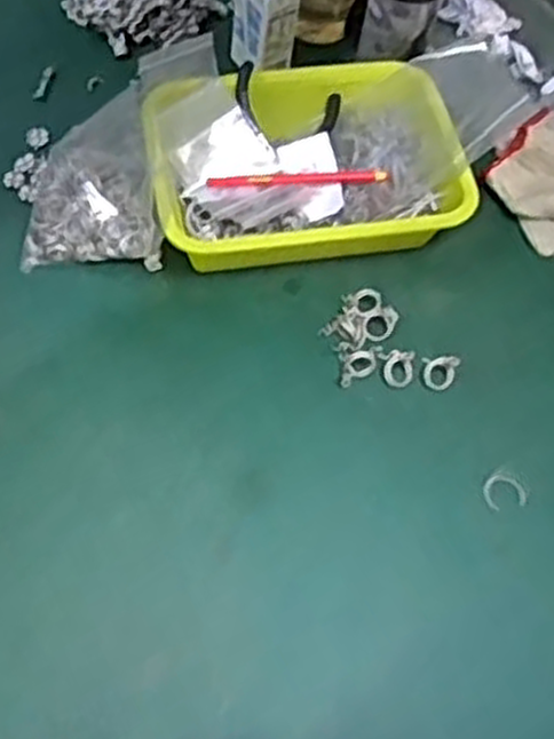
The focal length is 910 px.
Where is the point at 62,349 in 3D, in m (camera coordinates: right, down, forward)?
(-0.181, -0.017, 0.750)

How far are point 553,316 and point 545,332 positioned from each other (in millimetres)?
21

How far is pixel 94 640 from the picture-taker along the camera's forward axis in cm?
64.1

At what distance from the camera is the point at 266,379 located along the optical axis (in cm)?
75.3

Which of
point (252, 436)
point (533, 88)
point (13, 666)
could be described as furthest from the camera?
point (533, 88)

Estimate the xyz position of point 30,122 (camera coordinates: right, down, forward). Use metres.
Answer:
(-0.246, -0.246, 0.882)

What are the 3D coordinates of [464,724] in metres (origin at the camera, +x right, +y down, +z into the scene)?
(0.127, 0.244, 0.648)

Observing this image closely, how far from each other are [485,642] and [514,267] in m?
0.34

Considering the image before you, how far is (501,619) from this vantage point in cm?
68.0

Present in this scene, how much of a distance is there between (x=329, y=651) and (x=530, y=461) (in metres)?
0.22

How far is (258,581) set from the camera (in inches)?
26.67

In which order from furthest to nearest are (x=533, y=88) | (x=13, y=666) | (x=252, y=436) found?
(x=533, y=88) → (x=252, y=436) → (x=13, y=666)

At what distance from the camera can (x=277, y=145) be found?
0.86m

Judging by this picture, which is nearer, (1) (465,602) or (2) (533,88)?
(1) (465,602)

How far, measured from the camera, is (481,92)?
868 mm

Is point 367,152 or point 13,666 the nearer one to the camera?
point 13,666

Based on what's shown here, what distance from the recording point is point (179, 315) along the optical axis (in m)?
0.78

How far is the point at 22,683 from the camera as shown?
0.62 metres

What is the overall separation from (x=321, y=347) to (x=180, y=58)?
0.29 m

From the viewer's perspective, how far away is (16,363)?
2.425ft

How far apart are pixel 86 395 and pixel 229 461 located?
128mm

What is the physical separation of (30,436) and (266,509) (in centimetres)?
19.4
